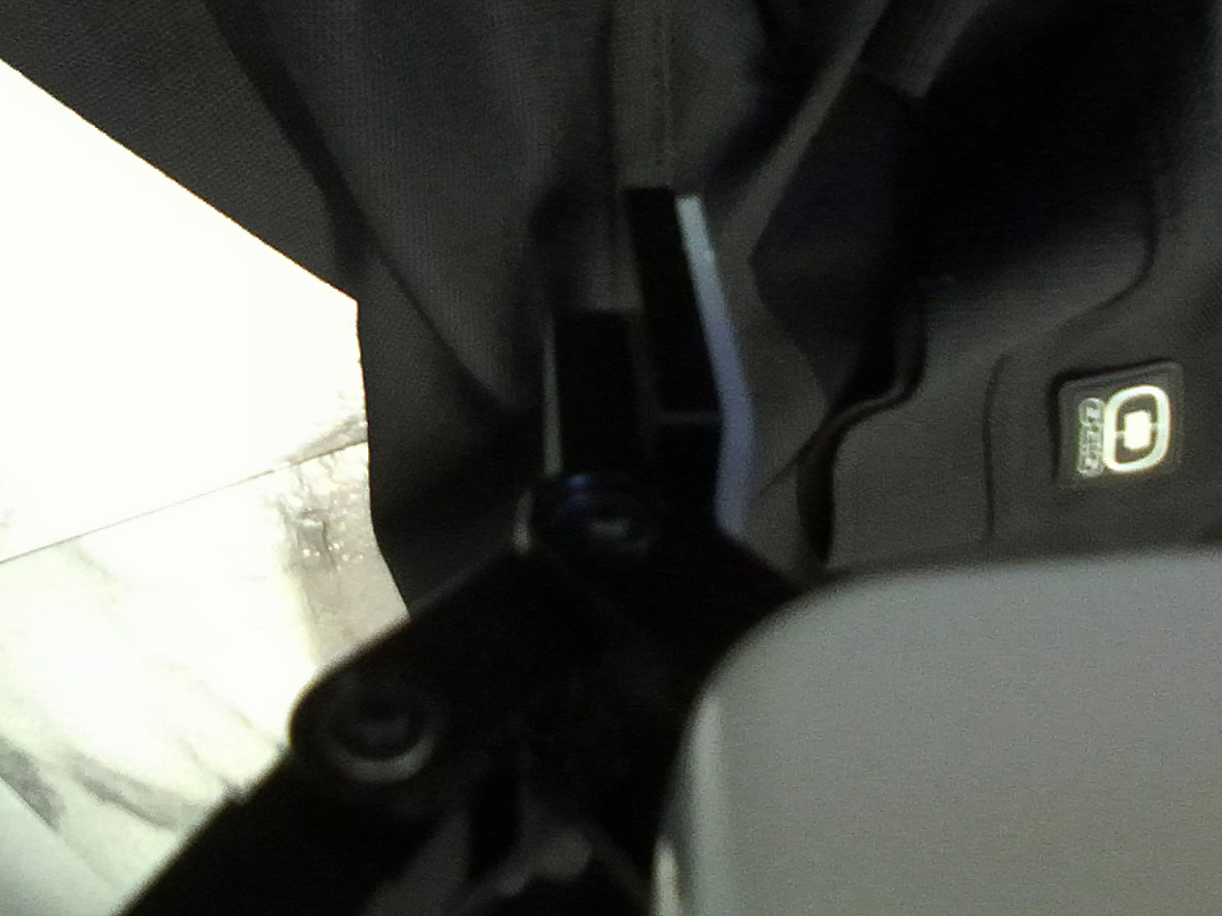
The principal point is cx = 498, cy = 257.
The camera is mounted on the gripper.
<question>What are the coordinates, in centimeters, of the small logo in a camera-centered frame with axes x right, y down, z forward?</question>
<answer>(10.7, 2.8, 24.5)</answer>
